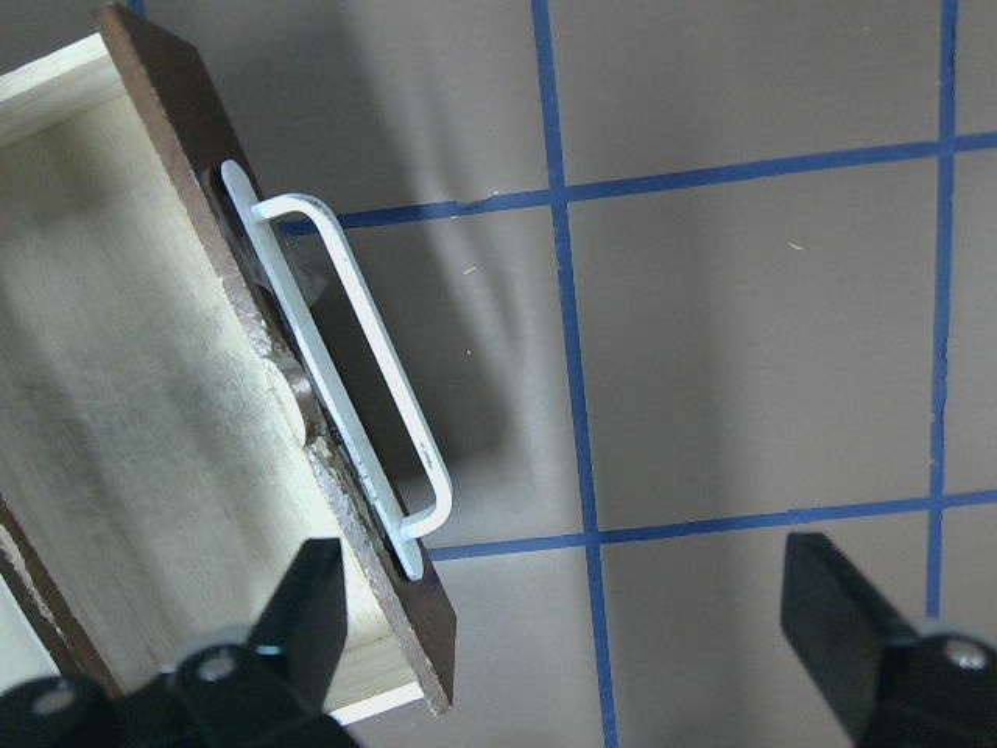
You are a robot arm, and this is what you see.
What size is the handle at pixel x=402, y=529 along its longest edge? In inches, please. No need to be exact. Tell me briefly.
A ruler laid along the handle at pixel x=402, y=529 would read about 6 in.
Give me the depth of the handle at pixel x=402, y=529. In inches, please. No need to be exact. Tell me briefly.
Relative to the camera, the handle at pixel x=402, y=529 sits at a depth of 13 in.
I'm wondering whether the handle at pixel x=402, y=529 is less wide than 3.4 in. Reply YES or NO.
YES
